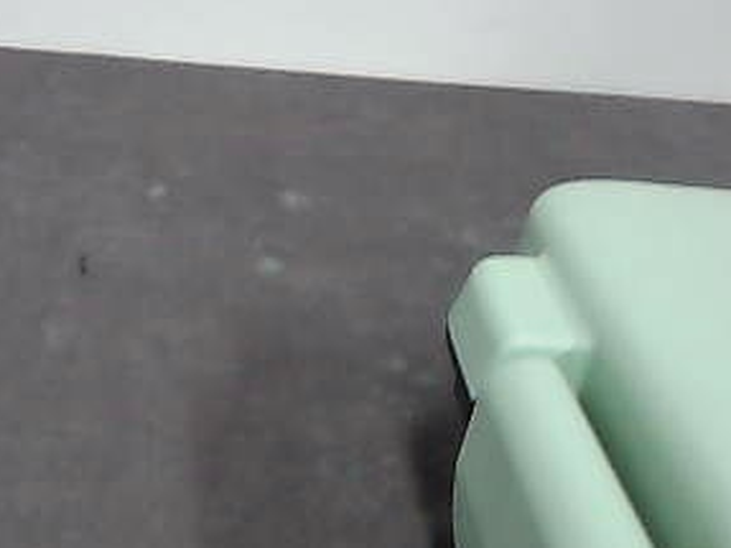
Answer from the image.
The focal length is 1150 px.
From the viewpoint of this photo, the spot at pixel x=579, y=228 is 32.5 centimeters away.
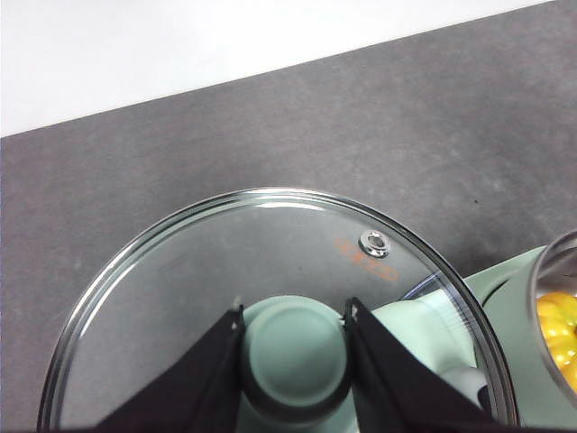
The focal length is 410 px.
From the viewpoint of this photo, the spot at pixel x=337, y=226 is 16.9 centimeters away.
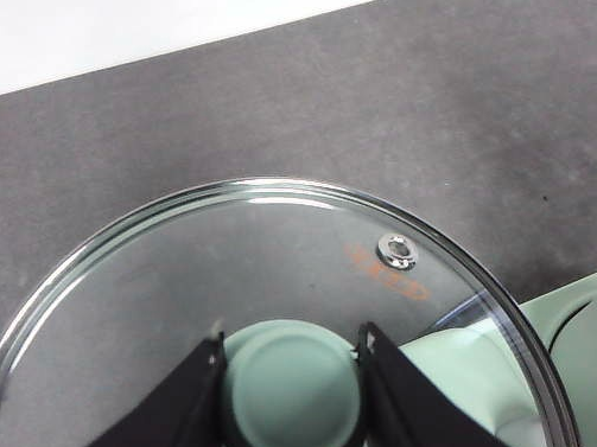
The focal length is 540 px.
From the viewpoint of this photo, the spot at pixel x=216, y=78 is 52.7 centimeters away.
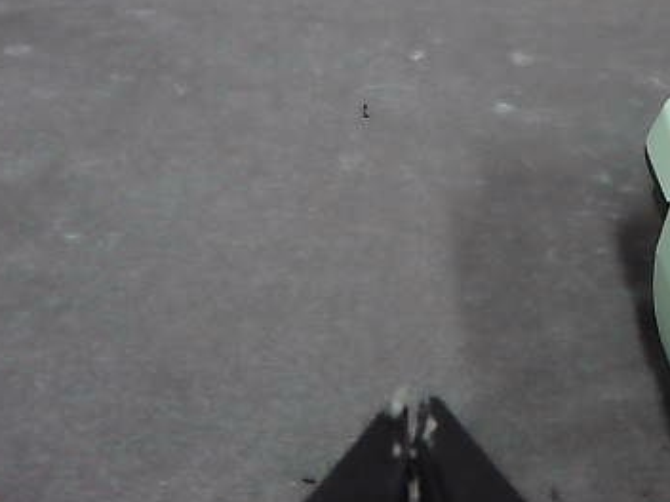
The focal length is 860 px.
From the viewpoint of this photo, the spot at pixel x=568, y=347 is 30.5 centimeters away.
